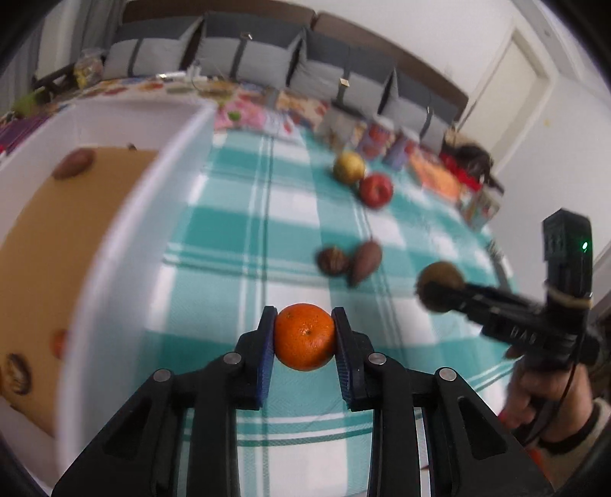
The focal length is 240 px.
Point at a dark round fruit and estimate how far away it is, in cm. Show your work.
Position in the image: (331, 261)
Edges: (316, 261), (348, 261)
Apparent size = 348 - 316 = 32 px
Actual size ≈ 4.2 cm
Depth = focal length · actual size / apparent size = 240 · 4.2 / 32 = 31.5 cm
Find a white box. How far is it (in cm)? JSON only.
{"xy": [126, 245], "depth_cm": 12.6}
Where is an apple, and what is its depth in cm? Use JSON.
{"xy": [376, 190], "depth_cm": 40.3}
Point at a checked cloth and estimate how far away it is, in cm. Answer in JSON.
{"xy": [244, 237], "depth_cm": 29.2}
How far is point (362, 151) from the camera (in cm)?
55.5
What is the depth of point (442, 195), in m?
0.615
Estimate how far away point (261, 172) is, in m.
0.390
